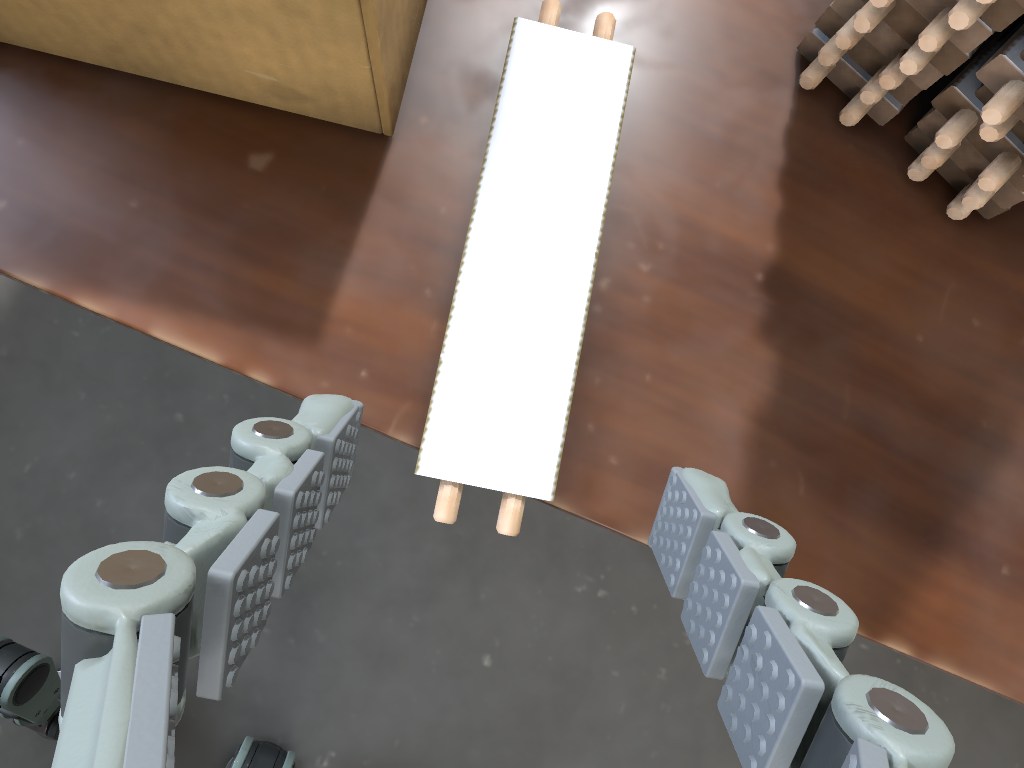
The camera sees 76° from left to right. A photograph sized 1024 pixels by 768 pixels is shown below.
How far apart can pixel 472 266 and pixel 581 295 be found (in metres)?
0.040

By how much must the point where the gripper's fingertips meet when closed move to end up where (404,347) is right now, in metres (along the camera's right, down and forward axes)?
(-0.039, -0.040, 0.088)

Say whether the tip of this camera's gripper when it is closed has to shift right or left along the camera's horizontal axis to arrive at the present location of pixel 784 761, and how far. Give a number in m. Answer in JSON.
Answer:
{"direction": "right", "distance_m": 0.041}

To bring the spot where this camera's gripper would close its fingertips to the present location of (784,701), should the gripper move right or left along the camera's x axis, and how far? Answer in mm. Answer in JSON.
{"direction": "right", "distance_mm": 41}

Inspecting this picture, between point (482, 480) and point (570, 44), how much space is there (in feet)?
0.547

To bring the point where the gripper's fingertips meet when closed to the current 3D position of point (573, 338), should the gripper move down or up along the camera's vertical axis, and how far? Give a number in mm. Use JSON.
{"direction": "up", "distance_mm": 43}

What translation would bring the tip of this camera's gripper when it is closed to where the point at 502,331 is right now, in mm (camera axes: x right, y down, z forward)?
(-3, -45, 80)

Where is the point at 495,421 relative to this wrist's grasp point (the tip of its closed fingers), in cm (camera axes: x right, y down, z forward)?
(-0.5, -1.4, 7.6)

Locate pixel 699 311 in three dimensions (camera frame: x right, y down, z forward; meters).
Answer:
(0.072, -0.028, 0.249)

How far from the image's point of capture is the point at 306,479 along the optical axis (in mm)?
116

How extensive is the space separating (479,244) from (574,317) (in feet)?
0.140

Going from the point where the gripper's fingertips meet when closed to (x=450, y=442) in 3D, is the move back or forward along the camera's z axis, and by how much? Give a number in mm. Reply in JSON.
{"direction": "forward", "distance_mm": 73}

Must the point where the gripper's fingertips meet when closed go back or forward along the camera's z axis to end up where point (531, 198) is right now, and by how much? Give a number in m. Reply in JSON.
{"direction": "forward", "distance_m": 0.089}

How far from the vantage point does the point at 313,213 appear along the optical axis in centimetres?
23.9

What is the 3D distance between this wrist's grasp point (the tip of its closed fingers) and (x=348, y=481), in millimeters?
40

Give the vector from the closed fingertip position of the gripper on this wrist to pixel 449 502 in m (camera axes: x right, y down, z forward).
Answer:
(-0.021, 0.013, 0.072)

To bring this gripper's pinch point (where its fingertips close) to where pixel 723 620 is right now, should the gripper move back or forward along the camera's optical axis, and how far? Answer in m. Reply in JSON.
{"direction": "back", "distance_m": 0.028}

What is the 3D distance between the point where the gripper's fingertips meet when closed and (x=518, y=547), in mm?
875

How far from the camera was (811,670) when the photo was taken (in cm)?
9.5

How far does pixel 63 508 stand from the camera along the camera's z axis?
93.6 cm
